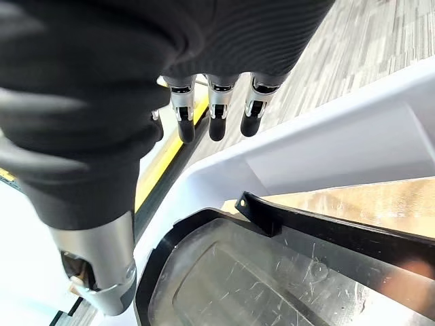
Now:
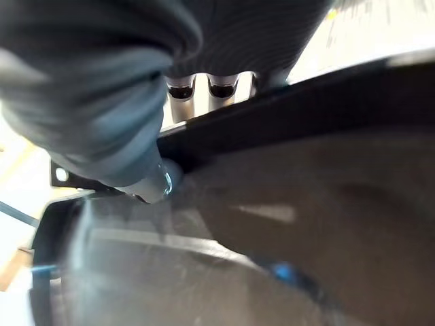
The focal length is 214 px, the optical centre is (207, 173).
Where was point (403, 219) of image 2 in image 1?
out of view
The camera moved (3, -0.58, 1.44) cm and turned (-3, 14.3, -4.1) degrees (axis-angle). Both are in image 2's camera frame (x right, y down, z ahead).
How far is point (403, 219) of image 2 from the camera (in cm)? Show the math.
Same point in image 1: out of view, so can't triangulate
Depth ≈ 10.3 cm
